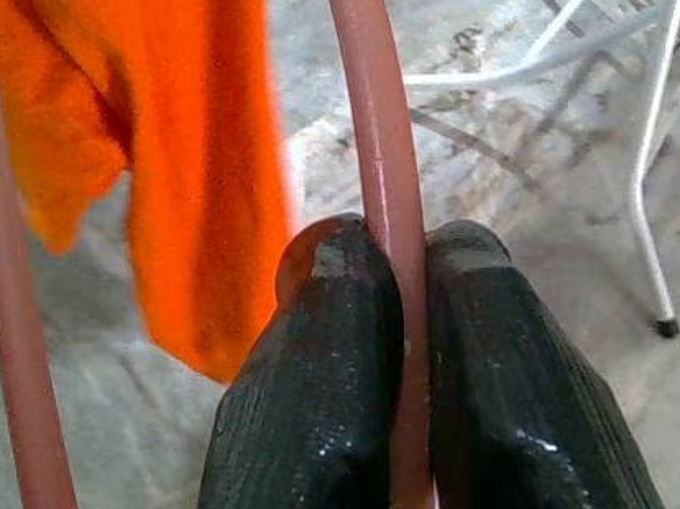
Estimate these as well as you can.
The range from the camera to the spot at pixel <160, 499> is 72 centimeters.
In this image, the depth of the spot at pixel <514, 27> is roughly 112 centimeters.
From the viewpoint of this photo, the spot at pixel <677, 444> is 86 centimeters away.
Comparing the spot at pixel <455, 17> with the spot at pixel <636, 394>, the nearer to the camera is the spot at pixel <636, 394>.
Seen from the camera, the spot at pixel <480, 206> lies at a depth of 95 centimeters.
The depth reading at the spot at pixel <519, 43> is 110 centimeters.
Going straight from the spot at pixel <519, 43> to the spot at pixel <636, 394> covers 60 centimeters.
